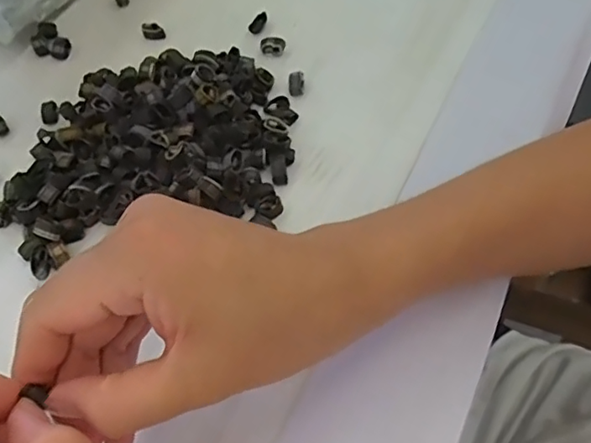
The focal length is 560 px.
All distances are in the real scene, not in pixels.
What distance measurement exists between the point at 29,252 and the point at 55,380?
13.4 centimetres

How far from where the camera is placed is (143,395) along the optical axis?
20.8 cm

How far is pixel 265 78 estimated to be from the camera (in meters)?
0.410

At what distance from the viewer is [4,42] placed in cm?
41.4

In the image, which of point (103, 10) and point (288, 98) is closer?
point (288, 98)

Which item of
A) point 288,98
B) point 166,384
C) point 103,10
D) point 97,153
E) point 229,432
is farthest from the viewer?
point 103,10

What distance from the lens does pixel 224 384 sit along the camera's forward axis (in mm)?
213

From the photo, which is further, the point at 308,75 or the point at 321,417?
the point at 308,75

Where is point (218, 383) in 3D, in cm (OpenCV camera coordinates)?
(-2.9, 6.2, 21.2)

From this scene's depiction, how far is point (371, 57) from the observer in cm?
42.9

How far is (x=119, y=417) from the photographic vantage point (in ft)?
0.673

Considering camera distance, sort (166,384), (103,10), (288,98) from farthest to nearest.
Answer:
1. (103,10)
2. (288,98)
3. (166,384)

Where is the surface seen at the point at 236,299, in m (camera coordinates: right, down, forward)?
(-0.022, 0.028, 0.203)

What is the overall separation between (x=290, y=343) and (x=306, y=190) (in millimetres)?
161

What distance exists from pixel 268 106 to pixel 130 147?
102 mm

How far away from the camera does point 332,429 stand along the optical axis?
0.287m

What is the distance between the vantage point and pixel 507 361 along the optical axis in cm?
50.3

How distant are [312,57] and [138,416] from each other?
0.304 m

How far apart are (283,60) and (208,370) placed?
28.5 cm

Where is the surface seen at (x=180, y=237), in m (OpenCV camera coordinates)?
(-0.041, 0.006, 0.199)

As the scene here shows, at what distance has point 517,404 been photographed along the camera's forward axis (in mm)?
473

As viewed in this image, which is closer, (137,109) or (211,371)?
(211,371)

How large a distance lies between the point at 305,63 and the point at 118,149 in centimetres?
15.7
